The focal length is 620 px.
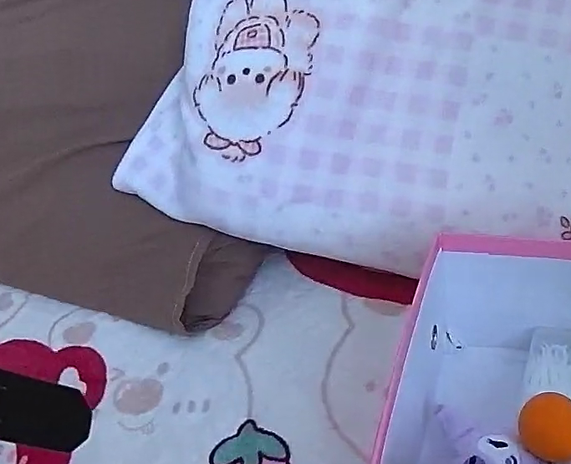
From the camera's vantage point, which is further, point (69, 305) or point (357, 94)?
point (69, 305)

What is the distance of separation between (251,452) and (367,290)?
17.9 cm

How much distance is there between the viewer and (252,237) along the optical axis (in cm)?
52.7

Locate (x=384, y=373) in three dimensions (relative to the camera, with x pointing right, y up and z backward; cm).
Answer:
(7.4, -10.6, -45.8)

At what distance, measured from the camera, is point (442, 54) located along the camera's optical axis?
475mm

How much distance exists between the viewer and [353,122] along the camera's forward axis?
48.7cm

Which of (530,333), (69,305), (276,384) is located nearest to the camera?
(530,333)

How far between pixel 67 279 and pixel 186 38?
0.842 ft

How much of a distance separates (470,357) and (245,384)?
17.7 cm

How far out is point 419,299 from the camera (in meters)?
0.367

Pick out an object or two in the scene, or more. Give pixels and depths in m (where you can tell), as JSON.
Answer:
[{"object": "pink checked pillow", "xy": [492, 84], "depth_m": 0.468}, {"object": "bear blanket", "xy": [90, 435]}, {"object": "brown pillow", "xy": [23, 117], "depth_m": 0.638}]

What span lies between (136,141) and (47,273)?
0.170 meters

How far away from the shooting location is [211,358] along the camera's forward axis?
0.512 m

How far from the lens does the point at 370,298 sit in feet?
1.716

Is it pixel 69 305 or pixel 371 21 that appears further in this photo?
pixel 69 305

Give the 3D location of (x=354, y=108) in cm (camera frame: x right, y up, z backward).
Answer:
(5.2, 9.9, -48.7)

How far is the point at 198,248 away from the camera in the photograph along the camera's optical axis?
1.769ft

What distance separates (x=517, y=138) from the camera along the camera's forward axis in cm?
46.7
